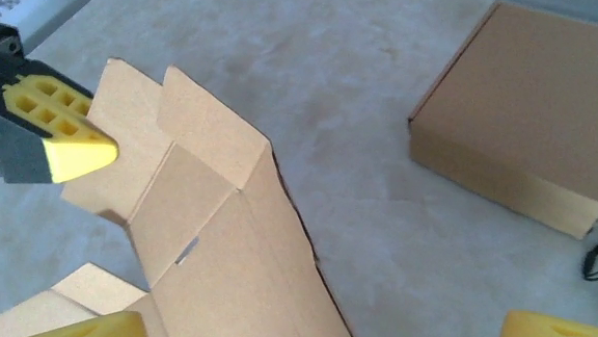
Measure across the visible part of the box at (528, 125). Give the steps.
Real size ≈ 16.4 cm
Edge pixels: (494, 200), (577, 21)
Size in pixels = √((577 - 494)² + (200 - 21)²) = 197 px
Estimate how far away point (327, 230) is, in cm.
35.4
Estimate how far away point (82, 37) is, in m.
0.600
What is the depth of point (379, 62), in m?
0.435
